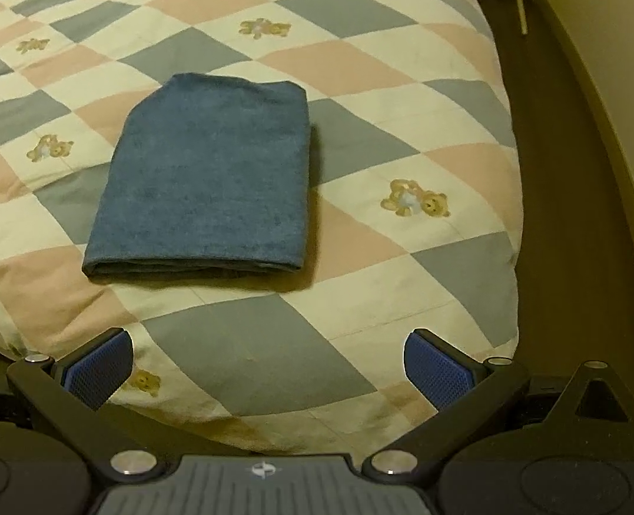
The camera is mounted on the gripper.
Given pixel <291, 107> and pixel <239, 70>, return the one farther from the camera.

Pixel <239, 70>.

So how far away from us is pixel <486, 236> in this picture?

Roughly 46.8 cm.

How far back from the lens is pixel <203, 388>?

Roughly 40.3 cm.

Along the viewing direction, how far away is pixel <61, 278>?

Roughly 42.5 cm.

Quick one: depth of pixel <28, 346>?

Roughly 41.9 cm.

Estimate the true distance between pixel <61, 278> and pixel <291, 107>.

Roughly 32.3 cm.

